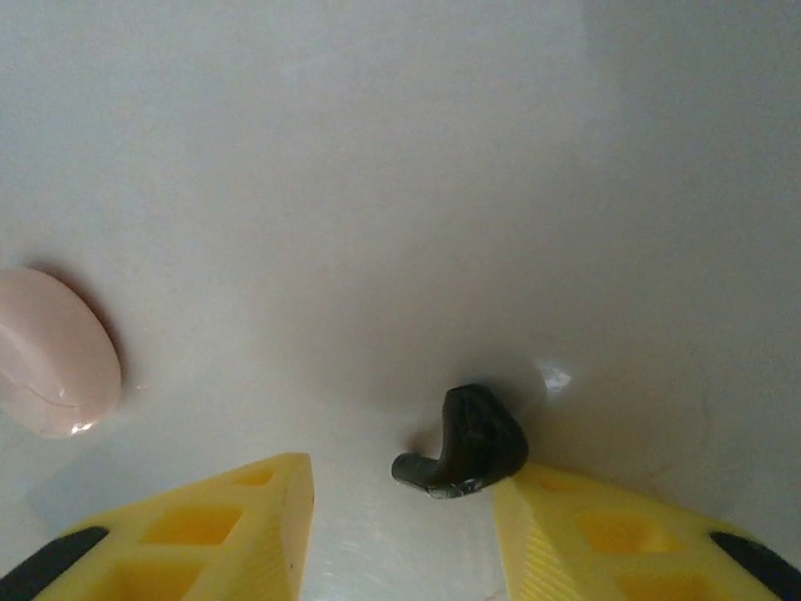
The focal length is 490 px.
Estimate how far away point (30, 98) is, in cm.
10.6
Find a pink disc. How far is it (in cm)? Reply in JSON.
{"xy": [50, 349], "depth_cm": 11.7}
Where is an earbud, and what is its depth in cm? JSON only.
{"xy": [469, 448], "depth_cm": 7.7}
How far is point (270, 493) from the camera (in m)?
0.073
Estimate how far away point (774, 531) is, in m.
0.072
